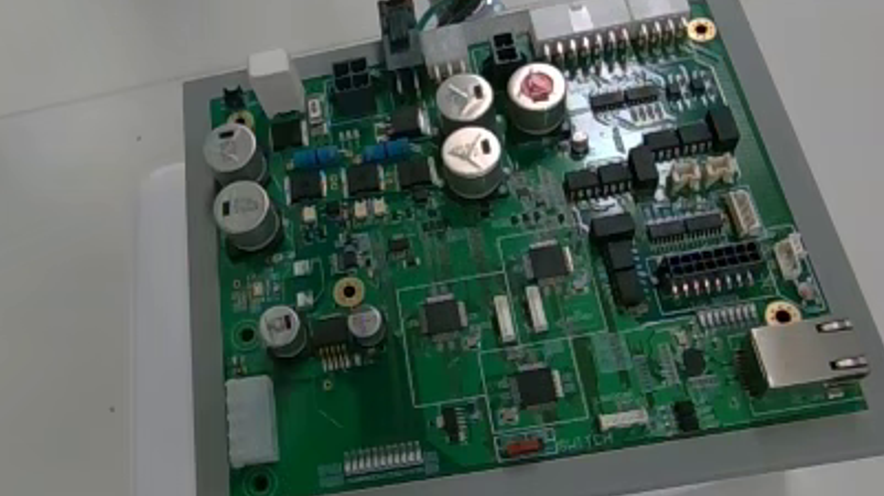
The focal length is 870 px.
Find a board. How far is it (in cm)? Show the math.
Location: (594, 371)
Edges: (221, 300), (786, 203)
Size in the image = √((786 − 221)² + (300 − 203)²) = 573 px
True size ≈ 17.2 cm
Depth = focal length × true size / size in the image = 870 × 17.2 / 573 = 26.1 cm
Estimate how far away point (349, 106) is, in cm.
28.9
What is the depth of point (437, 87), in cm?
29.1
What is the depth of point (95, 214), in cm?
46.4
